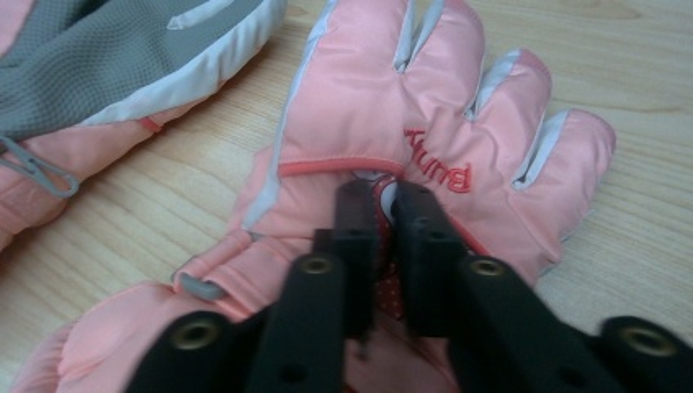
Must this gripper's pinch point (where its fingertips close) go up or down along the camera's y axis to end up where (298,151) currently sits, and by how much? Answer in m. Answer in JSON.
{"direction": "up", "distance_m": 0.019}

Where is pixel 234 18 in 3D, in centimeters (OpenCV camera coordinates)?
(-4.9, -7.8, 15.6)

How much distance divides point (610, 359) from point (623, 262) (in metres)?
0.08

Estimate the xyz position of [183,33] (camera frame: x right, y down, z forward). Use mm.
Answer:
(-71, -71, 154)

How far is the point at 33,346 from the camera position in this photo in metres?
0.12

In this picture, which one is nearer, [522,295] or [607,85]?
[522,295]

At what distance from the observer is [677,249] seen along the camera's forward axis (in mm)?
118

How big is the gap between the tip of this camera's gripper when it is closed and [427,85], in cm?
4.6

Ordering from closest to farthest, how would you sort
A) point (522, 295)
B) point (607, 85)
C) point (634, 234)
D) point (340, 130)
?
point (522, 295)
point (340, 130)
point (634, 234)
point (607, 85)

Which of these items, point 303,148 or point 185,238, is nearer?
point 303,148

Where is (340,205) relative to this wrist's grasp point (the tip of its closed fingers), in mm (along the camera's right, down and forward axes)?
(-10, -4, -24)

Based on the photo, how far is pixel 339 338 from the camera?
0.05m

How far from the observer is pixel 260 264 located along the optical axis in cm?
9.2

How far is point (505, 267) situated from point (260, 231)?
6.3cm

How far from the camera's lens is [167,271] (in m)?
0.12

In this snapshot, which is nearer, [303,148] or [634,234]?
[303,148]

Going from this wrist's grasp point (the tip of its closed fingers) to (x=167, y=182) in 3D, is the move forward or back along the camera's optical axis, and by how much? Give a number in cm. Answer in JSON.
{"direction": "forward", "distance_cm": 3.2}

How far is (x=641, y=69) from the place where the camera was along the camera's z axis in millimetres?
161

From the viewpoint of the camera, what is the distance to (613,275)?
0.378ft

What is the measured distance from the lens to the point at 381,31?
0.12 meters

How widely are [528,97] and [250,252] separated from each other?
0.341 ft

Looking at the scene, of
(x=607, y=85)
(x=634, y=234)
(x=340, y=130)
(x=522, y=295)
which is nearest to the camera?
(x=522, y=295)

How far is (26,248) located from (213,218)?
71 millimetres

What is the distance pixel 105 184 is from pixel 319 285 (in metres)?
0.13

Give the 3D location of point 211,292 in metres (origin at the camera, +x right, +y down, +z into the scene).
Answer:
(-0.032, 0.023, 0.085)

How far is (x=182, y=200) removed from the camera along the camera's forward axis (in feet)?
0.46
